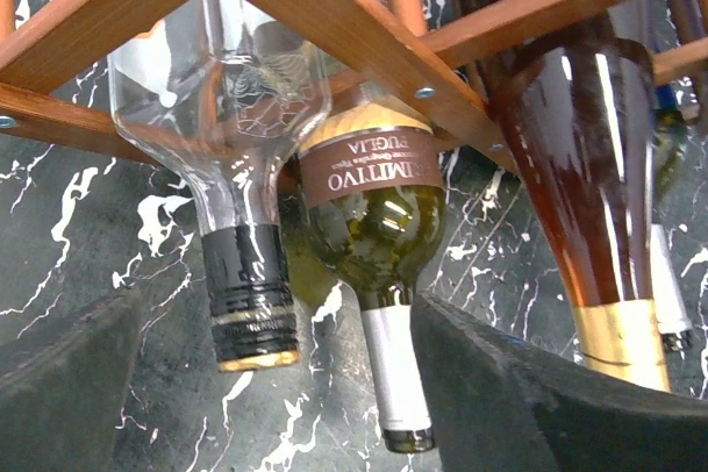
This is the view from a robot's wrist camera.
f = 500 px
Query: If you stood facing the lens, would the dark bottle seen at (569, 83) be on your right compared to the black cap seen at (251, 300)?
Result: No
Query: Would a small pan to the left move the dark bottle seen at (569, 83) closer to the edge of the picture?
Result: Yes
